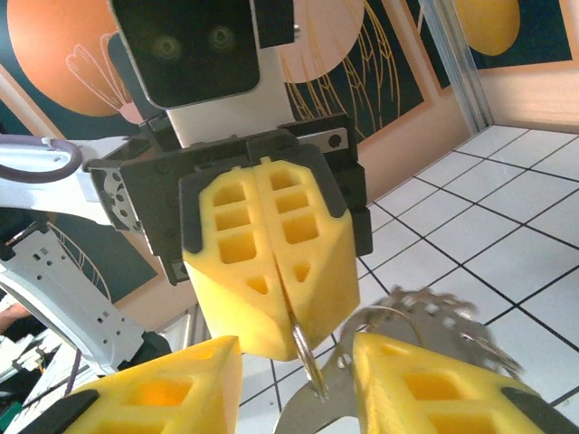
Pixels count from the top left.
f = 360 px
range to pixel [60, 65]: 63.8 centimetres
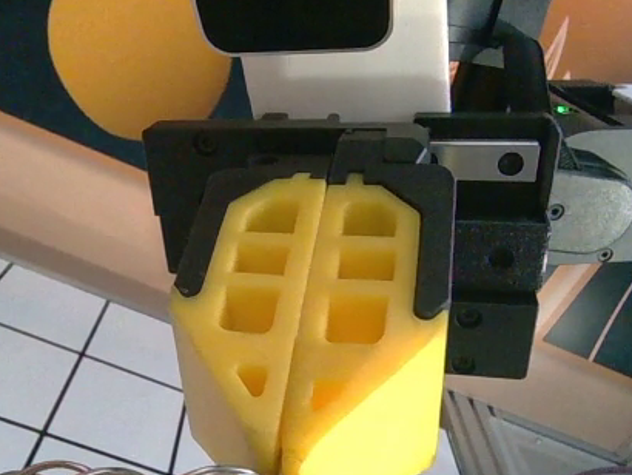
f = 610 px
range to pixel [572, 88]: 27.6 centimetres
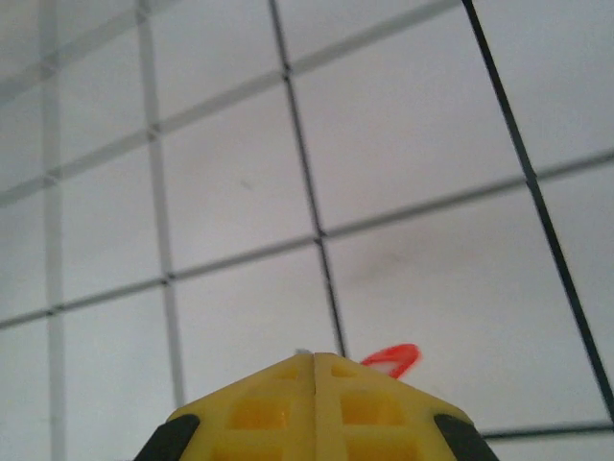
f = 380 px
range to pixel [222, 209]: 22.2 centimetres
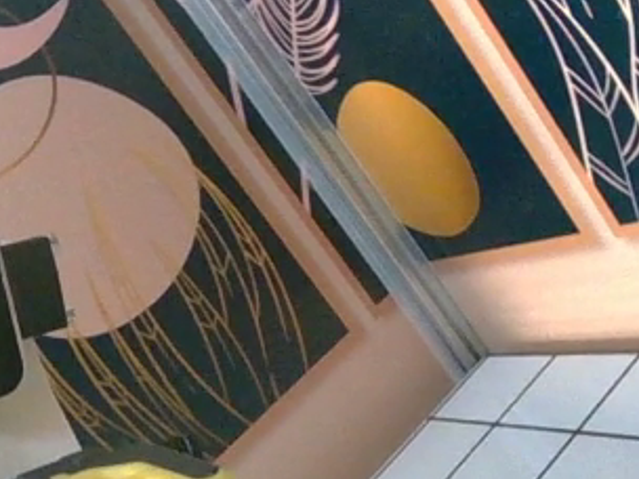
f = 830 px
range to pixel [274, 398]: 85.4 centimetres
